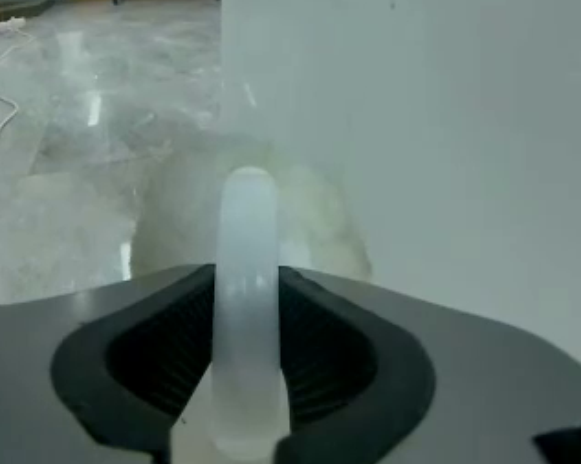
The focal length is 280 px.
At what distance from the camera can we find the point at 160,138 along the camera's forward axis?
1.953 ft

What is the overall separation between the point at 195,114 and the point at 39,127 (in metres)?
0.442

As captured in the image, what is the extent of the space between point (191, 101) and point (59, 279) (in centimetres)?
58.7

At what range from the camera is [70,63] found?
2.519ft

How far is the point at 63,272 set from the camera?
0.370 meters

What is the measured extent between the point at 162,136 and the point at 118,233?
0.945ft

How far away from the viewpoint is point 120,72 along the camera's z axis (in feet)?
2.525

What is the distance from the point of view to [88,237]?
0.415 meters

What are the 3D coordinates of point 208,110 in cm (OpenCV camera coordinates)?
(-22.8, -32.7, 69.6)

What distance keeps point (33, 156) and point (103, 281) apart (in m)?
0.394

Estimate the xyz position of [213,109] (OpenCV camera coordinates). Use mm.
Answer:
(-215, -337, 707)

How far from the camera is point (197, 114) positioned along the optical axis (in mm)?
677

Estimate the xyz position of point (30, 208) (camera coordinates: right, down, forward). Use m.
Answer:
(-0.490, -0.007, 0.408)

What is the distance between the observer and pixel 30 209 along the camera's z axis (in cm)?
40.6

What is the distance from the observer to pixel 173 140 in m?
0.598

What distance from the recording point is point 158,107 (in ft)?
2.206
